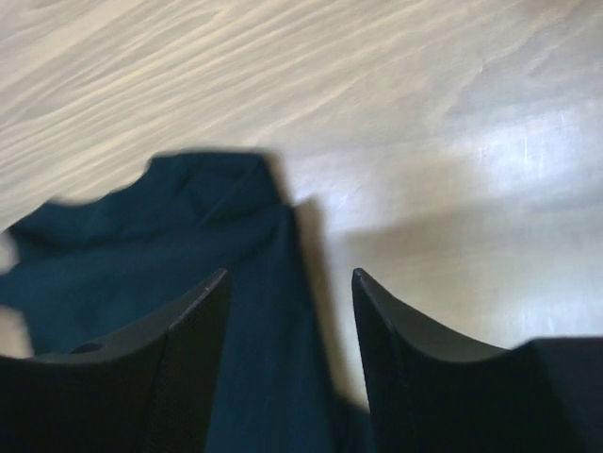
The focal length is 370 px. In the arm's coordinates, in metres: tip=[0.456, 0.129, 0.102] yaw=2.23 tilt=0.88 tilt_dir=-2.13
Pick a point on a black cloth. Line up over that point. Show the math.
Black cloth: pixel (104, 261)
Spot straight below the gripper: (347, 252)
Offset right in the picture ≈ -0.176 m
Offset up in the picture ≈ -0.010 m
Picture right, in the arm's axes = (cos(yaw), sin(yaw)) = (cos(2.23), sin(2.23)) = (-0.612, 0.790)
Picture up, in the arm's axes = (-sin(yaw), cos(yaw)) = (-0.790, -0.612)
Move = offset right * picture right + offset up * picture up = -0.176 * (-0.612, 0.790) + (-0.010) * (-0.790, -0.612) = (0.116, -0.133) m
Target = tip + move = (0.456, 0.129) + (0.116, -0.133) = (0.572, -0.004) m
Distance to move = sqrt(0.116^2 + (-0.133)^2) = 0.176 m
Lined up before moving (within 0.02 m)? 0.176 >= 0.02, so no
